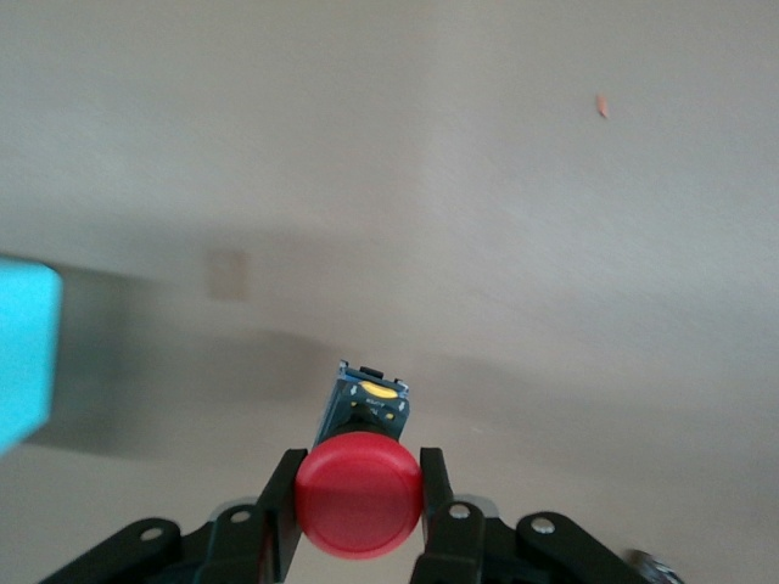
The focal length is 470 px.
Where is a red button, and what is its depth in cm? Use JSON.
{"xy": [358, 483], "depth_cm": 13.3}
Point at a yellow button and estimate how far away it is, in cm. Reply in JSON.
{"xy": [380, 392], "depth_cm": 16.9}
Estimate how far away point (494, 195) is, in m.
0.267
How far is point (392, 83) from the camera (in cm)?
25.7
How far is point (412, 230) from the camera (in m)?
0.268
